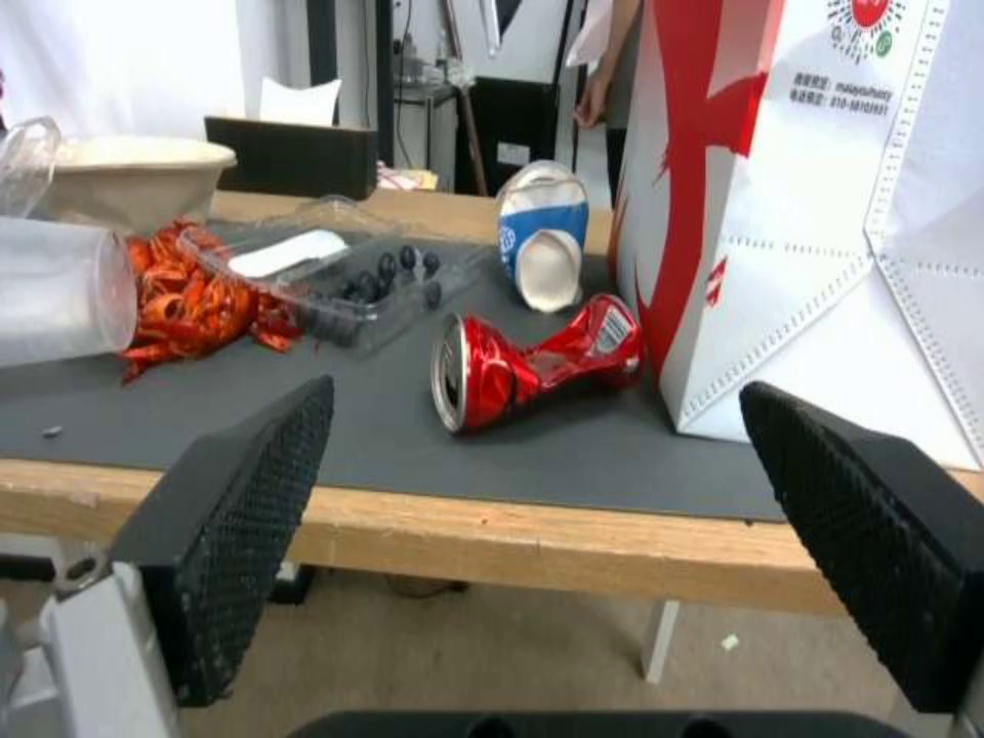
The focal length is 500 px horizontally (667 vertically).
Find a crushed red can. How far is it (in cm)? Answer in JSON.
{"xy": [534, 360], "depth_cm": 32.2}
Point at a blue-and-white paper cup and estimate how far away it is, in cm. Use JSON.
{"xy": [543, 246], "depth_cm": 45.3}
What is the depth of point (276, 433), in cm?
9.7
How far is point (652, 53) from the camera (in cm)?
39.3
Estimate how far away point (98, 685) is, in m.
0.06
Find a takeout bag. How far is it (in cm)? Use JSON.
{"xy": [811, 206], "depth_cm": 26.1}
